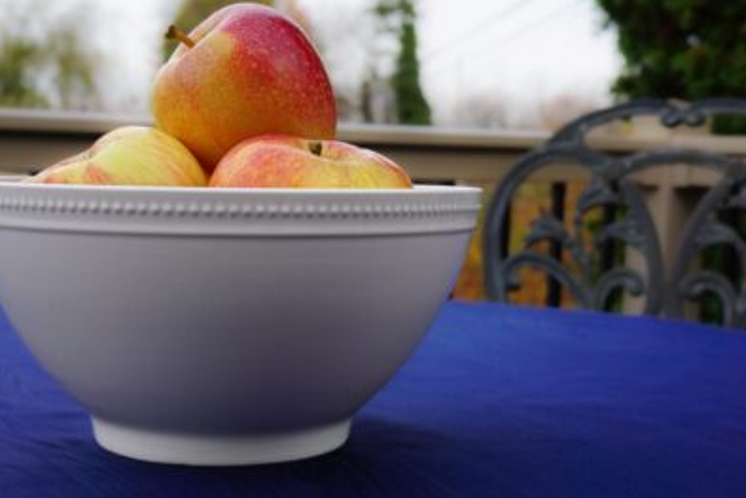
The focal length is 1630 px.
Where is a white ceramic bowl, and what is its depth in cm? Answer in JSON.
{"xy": [220, 303], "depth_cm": 67.7}
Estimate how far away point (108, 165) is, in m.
0.730
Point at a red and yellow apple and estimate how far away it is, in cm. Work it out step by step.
Location: (305, 165)
Opposite edges: (220, 161), (406, 173)
Apparent span = sqrt((406 - 220)^2 + (173 - 161)^2) = 186 px
True span: about 8.3 cm
Distance from the camera = focal length * true span / apparent span = 1630 * 8.3 / 186 = 72.7 cm
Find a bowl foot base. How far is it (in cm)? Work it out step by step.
Location: (218, 444)
Opposite edges: (99, 444), (341, 444)
Apparent span = 341 - 99 = 242 px
True span: about 10.8 cm
Distance from the camera = focal length * true span / apparent span = 1630 * 10.8 / 242 = 72.7 cm
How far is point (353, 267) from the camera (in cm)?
68.9
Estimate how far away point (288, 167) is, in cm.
71.8
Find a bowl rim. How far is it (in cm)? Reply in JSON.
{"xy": [218, 211], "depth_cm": 66.6}
